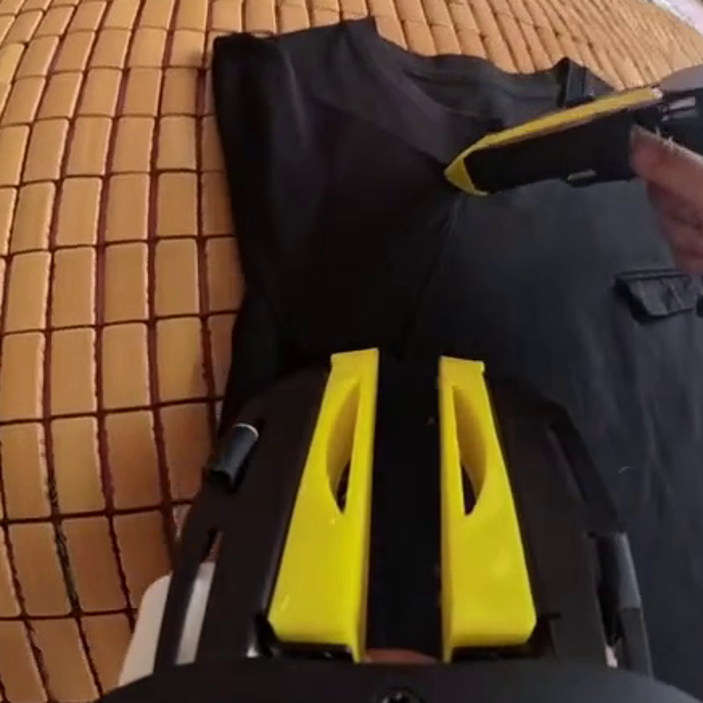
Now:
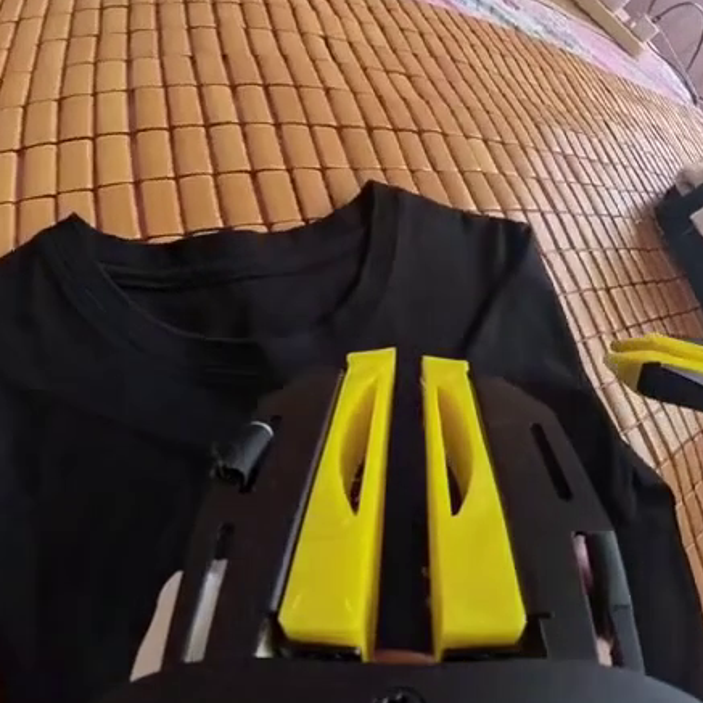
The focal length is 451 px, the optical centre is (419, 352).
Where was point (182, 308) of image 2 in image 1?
[450, 97]
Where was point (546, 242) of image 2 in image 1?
hidden
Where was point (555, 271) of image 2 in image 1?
hidden
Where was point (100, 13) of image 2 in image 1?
out of view
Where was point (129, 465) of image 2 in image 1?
[413, 177]
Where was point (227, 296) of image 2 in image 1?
[483, 99]
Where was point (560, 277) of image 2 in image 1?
hidden
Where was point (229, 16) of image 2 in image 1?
out of view
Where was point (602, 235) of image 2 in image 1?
out of view
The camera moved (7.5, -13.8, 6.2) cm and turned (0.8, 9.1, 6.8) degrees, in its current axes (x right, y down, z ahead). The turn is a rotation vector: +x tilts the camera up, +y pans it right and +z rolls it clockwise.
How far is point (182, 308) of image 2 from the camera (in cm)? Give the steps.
In image 1: (450, 97)
Lens distortion: too large to triangulate
Depth by eye ~ 20.4 cm
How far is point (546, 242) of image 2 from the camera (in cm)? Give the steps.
In image 1: hidden, so can't triangulate
Depth by eye ~ 35.7 cm
